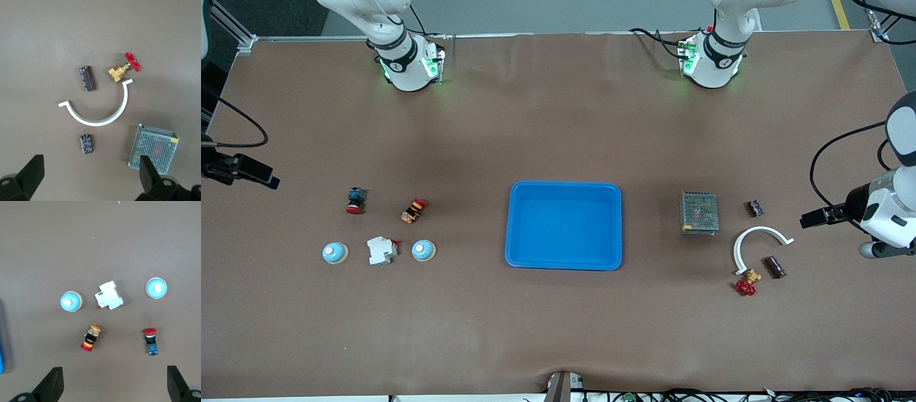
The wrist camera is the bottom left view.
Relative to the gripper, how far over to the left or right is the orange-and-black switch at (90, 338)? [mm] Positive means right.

-96

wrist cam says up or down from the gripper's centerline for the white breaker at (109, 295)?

up

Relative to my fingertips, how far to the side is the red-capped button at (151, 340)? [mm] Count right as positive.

87

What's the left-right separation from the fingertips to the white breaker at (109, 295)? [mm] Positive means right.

-36

